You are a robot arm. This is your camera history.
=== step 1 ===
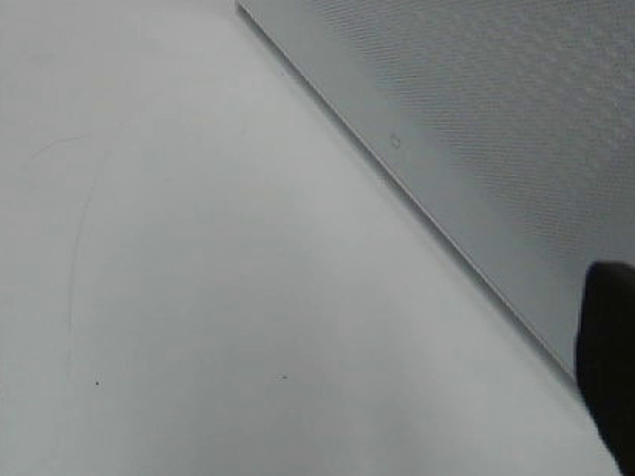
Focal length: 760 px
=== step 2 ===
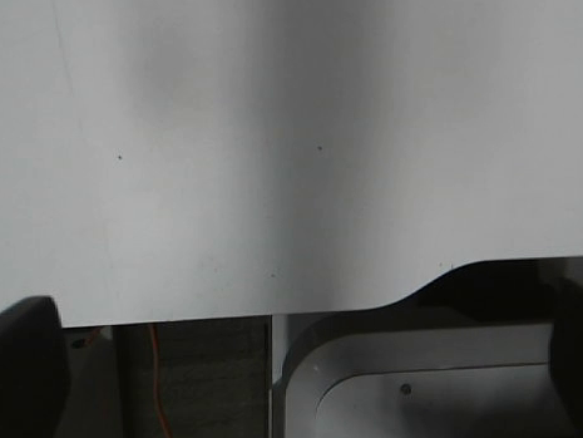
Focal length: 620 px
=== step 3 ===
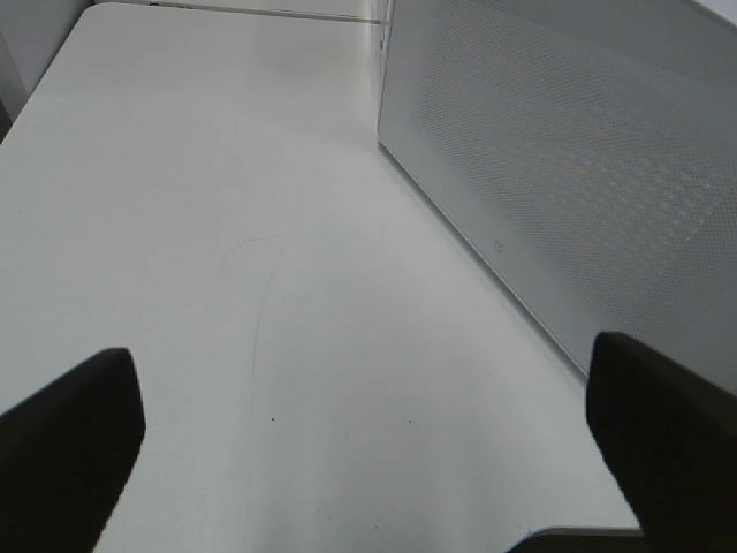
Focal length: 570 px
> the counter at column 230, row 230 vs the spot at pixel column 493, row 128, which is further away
I think the counter at column 230, row 230.
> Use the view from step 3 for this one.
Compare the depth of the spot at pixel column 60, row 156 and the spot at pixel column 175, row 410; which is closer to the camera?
The spot at pixel column 175, row 410 is closer to the camera.
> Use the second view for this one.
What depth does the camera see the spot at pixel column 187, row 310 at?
I'd estimate 0.316 m.
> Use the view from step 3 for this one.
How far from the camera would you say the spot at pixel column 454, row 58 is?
0.402 m from the camera.
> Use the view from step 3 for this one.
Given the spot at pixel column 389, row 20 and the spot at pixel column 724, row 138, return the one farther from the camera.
The spot at pixel column 389, row 20 lies farther out.
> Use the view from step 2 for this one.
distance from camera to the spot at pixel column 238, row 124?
Approximately 0.281 m.
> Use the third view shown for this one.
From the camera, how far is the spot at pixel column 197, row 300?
0.424 m, roughly.
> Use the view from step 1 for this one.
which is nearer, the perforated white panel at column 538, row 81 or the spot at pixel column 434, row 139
The perforated white panel at column 538, row 81.
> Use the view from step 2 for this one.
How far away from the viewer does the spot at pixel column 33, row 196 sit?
0.291 m from the camera.
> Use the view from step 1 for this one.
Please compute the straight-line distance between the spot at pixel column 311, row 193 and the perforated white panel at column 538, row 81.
Straight line: 0.167 m.
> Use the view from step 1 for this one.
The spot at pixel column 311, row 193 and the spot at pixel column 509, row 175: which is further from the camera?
The spot at pixel column 311, row 193, it's more distant.
